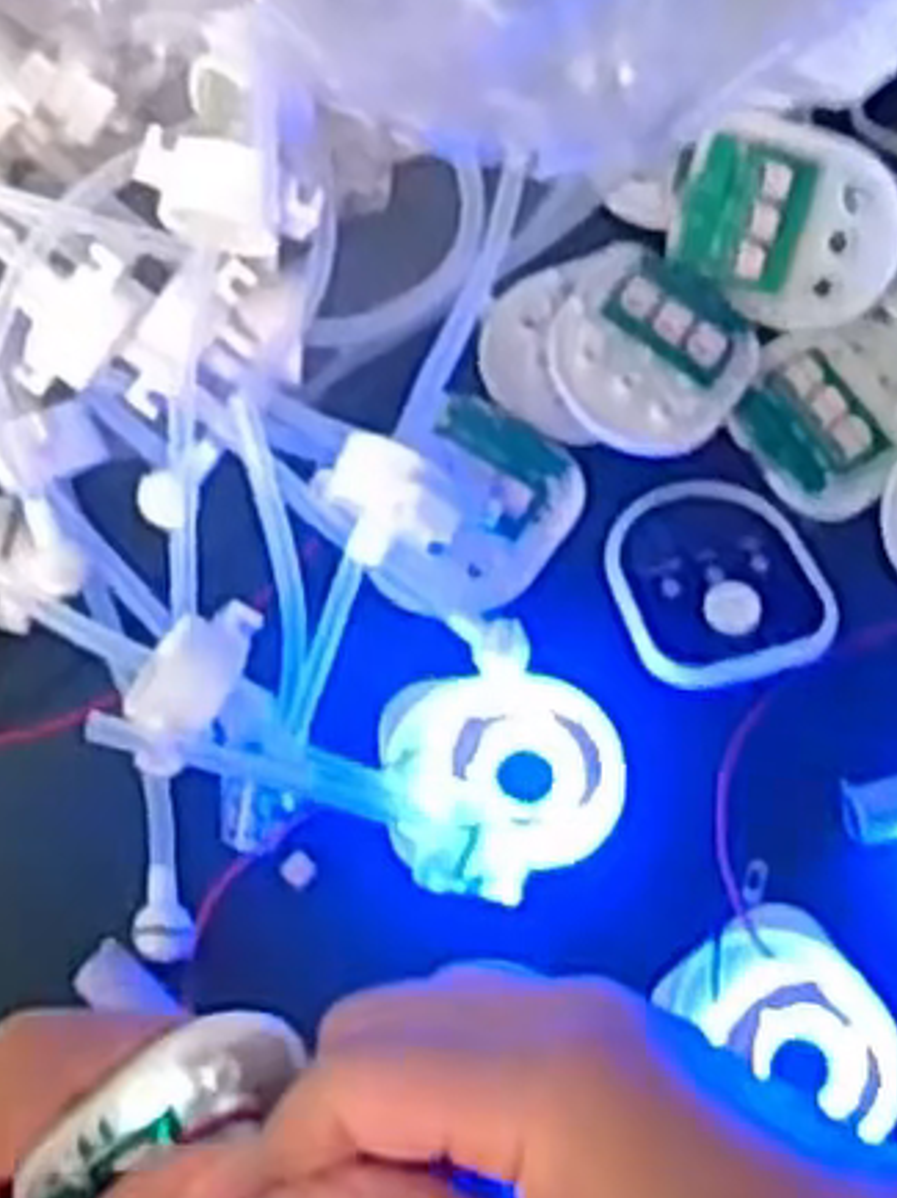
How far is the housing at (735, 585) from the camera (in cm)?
46.7
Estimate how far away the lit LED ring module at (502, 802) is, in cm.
44.3
